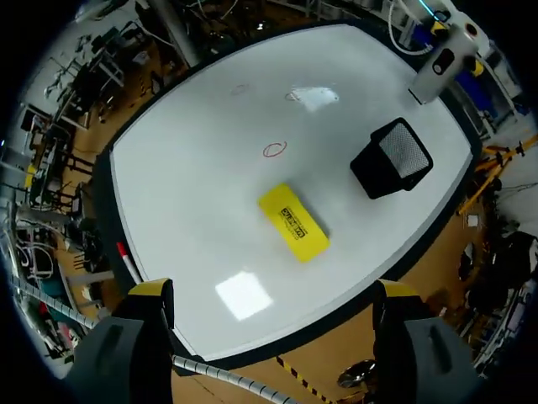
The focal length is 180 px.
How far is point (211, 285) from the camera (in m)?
0.259
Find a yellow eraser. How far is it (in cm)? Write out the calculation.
Position in the image: (307, 240)
Edge pixels: (270, 191), (317, 254)
Size in the image = sqrt((317 - 270)^2 + (254 - 191)^2) = 79 px
Real size ≈ 10.8 cm
Distance from the camera = focal length * real size / size in the image = 180 * 10.8 / 79 = 24.6 cm
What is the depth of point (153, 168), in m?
0.298
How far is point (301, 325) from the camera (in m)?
0.238
